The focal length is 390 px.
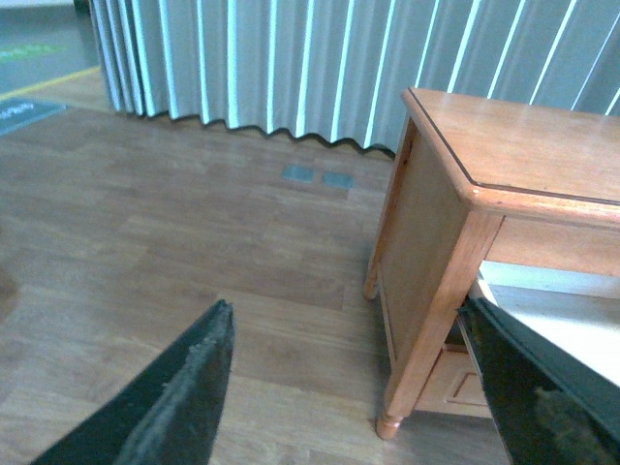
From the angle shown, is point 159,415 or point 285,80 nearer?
point 159,415

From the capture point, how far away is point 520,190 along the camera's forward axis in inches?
14.99

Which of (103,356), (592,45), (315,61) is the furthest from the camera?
(315,61)

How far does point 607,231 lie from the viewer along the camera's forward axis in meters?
0.41

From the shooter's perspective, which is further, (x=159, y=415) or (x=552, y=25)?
(x=552, y=25)

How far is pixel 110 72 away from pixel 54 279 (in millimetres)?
1257

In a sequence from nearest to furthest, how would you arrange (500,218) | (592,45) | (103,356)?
(500,218), (103,356), (592,45)

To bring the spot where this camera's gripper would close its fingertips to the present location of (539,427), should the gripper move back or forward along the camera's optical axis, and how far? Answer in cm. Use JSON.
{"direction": "back", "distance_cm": 2.8}

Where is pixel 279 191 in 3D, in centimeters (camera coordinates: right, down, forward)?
(-11.3, -17.3, 144.0)

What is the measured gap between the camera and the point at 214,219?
123.2 centimetres

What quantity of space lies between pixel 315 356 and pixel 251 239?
17.93 inches

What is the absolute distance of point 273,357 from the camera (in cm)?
81.2

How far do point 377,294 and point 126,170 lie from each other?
41.55 inches

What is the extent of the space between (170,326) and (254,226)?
461 mm

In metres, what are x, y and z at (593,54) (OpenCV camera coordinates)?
(0.995, -0.643, 1.345)

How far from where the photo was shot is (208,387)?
0.08 metres

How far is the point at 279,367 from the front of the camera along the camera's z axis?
793 millimetres

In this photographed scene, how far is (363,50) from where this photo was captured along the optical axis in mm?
1627

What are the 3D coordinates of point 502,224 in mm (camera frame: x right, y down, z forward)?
(204, -15, 407)

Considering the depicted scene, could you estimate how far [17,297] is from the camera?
0.87 meters

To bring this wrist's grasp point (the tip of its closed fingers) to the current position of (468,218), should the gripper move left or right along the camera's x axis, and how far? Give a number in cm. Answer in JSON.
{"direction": "right", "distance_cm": 15.6}

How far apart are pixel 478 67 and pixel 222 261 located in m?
1.26

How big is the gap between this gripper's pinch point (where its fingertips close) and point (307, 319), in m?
0.83

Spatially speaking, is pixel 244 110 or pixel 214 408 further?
pixel 244 110

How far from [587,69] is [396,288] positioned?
4.139 feet

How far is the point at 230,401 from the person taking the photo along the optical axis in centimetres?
71.7

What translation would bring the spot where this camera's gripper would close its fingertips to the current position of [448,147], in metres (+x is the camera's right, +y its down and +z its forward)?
(0.156, -0.127, 0.362)
